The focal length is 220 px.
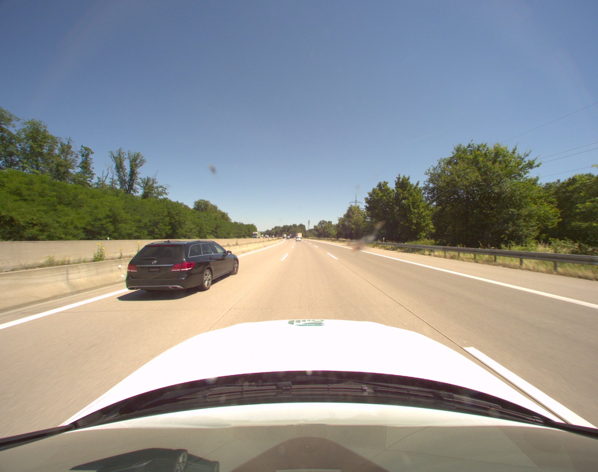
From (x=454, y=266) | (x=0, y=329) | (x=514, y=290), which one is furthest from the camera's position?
(x=454, y=266)

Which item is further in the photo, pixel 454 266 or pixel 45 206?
pixel 45 206

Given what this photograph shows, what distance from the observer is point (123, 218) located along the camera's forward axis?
3621 cm

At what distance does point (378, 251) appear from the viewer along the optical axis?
21.1 m

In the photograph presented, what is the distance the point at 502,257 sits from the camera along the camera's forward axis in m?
11.7

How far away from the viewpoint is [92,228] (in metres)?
32.1

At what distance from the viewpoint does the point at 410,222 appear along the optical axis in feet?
106

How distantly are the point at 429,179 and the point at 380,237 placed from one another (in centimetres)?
2481

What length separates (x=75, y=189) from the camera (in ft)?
117

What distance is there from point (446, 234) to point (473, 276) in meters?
15.1

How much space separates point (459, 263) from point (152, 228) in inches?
1982

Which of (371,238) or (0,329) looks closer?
(0,329)

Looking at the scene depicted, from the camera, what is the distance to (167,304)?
4.79 meters

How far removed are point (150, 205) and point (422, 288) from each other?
5234cm

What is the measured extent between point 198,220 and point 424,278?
68753 millimetres

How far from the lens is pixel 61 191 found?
30885 mm

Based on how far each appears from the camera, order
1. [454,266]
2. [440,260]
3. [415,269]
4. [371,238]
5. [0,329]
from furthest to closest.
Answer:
[371,238]
[440,260]
[454,266]
[415,269]
[0,329]

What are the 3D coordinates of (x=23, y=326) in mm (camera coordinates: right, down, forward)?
(-5100, 1651, 4080)

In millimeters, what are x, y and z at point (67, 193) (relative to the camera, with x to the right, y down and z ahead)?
(-34067, -5817, 32410)

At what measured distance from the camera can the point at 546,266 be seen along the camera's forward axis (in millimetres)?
9123

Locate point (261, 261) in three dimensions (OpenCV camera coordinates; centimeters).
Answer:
(-277, 173, 1485)

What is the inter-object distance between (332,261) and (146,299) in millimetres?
10884
